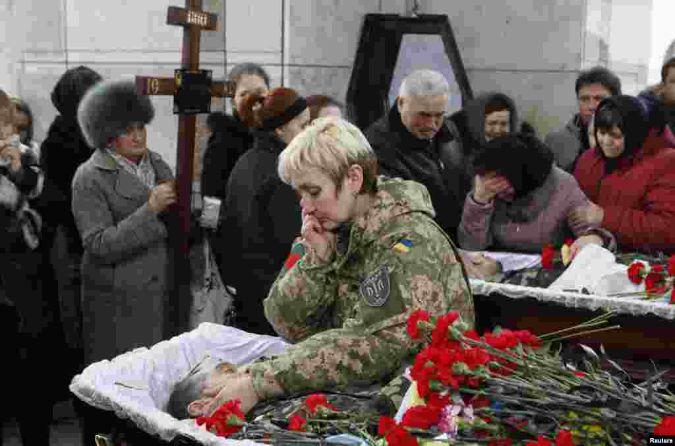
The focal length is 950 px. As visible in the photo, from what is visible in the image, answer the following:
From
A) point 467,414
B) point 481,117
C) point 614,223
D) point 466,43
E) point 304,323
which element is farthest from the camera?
point 466,43

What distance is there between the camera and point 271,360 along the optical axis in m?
2.75

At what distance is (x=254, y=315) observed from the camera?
4383 mm

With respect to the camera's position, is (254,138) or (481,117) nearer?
(254,138)

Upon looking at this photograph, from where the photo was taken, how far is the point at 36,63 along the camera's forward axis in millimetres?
4707

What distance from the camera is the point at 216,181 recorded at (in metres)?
4.84

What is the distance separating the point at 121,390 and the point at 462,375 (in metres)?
1.02

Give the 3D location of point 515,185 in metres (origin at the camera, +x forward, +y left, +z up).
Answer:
(4.62, -0.86, 0.18)

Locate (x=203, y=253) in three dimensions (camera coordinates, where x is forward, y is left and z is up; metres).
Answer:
(4.63, 0.65, -0.15)

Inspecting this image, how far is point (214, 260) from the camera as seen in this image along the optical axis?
4.88 m

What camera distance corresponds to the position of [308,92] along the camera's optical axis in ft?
21.9

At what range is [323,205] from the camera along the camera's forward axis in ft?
8.99

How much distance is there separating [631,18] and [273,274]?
4071 millimetres

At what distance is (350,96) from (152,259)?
3.17m

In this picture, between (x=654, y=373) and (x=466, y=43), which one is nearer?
(x=654, y=373)

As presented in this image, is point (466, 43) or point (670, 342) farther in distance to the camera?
point (466, 43)

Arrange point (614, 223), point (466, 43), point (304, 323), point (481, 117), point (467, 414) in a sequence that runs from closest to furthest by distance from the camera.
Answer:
1. point (467, 414)
2. point (304, 323)
3. point (614, 223)
4. point (481, 117)
5. point (466, 43)

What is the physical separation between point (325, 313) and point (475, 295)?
130 cm

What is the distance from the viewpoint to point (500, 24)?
7410 mm

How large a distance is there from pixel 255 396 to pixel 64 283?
7.13 feet

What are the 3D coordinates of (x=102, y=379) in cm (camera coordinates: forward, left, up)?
(272, 67, -44)

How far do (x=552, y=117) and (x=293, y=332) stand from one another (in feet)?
15.1

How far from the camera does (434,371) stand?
217cm
